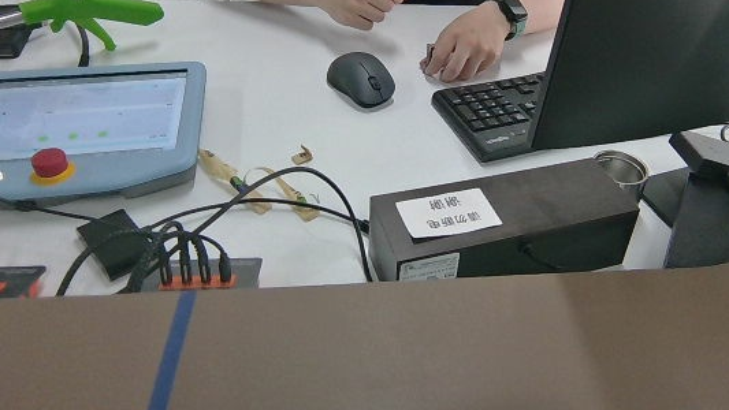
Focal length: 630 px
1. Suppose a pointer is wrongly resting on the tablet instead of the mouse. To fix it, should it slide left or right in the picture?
Right.
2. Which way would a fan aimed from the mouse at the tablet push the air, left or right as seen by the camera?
Left.
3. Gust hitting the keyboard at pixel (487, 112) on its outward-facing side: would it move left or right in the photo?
Left.
